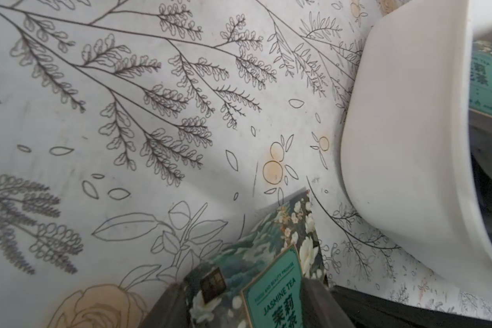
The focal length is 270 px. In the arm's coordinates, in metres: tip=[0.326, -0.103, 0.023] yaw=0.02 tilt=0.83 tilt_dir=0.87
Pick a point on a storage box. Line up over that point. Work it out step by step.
Storage box: pixel (401, 108)
Spot straight below the gripper: (226, 284)
Gap right in the picture ≈ 0.073 m
Gap up in the picture ≈ 0.068 m
Picture right, in the arm's axes = (cos(yaw), sin(yaw)) = (cos(0.02), sin(0.02)) = (1.000, 0.020)
Picture up, in the arm's axes = (-sin(yaw), cos(yaw)) = (-0.020, 1.000)
Move = gap right * picture right + gap up * picture up = 0.073 * (1.000, 0.020) + 0.068 * (-0.020, 1.000) = (0.072, 0.069) m
Goal = tip + move = (0.326, -0.103) + (0.072, 0.069) = (0.398, -0.034) m
Length of the move = sqrt(0.072^2 + 0.069^2) = 0.100 m
Lined up before the move (within 0.02 m)? 0.100 >= 0.02, so no
